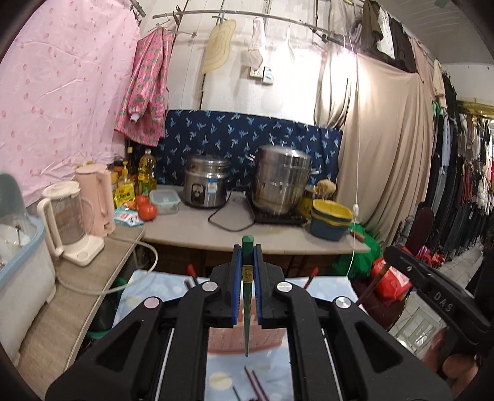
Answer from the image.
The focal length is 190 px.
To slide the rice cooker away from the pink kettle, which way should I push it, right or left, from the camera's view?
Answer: right
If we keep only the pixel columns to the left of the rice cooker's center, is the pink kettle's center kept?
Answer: yes
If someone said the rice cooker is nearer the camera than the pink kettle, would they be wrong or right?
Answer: wrong
